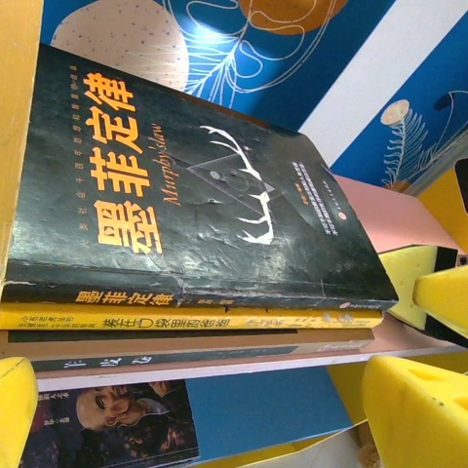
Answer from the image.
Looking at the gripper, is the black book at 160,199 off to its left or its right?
left
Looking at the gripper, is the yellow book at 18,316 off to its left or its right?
left
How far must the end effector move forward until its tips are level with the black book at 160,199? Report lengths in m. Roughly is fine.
0.09 metres
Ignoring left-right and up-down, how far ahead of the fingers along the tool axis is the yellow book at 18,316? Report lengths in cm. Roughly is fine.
3 centimetres
